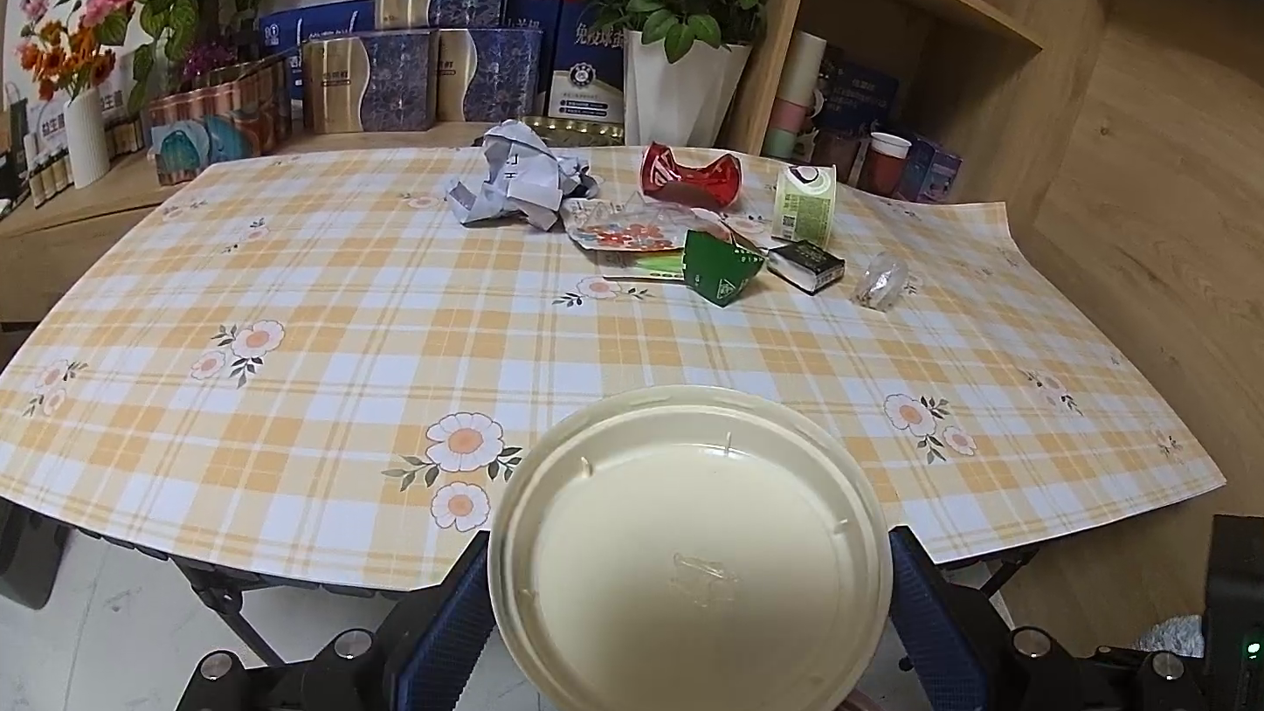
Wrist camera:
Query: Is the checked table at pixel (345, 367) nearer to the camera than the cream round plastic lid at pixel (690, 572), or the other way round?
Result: The cream round plastic lid, by the look of it.
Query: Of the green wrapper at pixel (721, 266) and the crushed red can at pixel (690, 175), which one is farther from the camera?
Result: Farther: the crushed red can
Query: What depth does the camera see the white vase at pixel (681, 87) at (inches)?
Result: 23.9 in, roughly.
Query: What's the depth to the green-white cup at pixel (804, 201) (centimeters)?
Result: It's roughly 45.2 cm from the lens.
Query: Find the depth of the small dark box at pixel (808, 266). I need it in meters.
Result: About 0.418 m.
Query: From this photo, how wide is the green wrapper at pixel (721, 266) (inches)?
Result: Close to 1.9 in.
